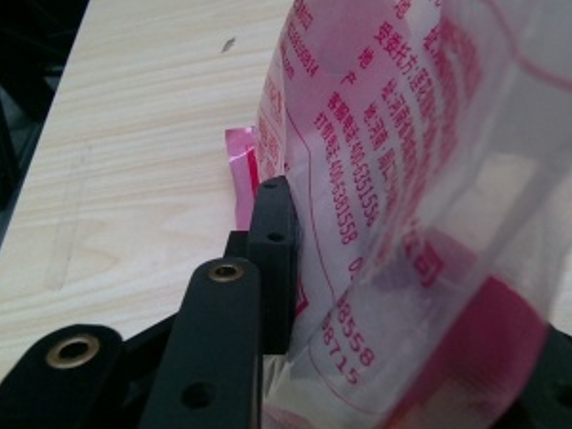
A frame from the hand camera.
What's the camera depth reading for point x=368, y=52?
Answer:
About 8.3cm
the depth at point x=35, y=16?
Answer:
About 114.5cm
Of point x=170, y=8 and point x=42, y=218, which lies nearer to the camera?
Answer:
Point x=42, y=218
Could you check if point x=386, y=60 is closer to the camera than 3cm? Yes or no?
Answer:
No
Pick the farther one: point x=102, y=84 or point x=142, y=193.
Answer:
Point x=102, y=84
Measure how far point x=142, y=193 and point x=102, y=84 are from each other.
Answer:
About 10.2cm
